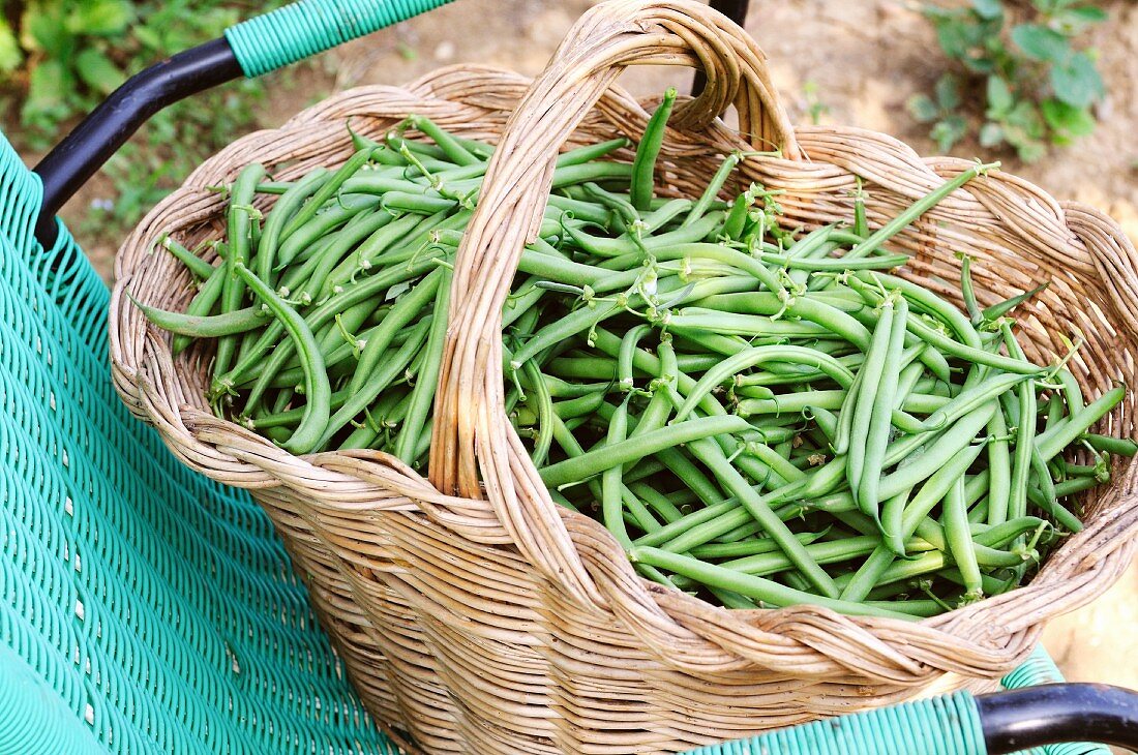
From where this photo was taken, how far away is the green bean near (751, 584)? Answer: Estimated at 27.9 inches.
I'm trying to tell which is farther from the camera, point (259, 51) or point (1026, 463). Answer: Point (259, 51) sits farther back.
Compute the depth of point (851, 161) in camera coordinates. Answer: The camera is 34.4 inches from point (851, 161).
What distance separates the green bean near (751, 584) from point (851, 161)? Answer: That's roughly 11.0 inches.
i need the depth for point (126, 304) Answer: Roughly 31.2 inches.
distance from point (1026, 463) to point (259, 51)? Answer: approx 18.5 inches
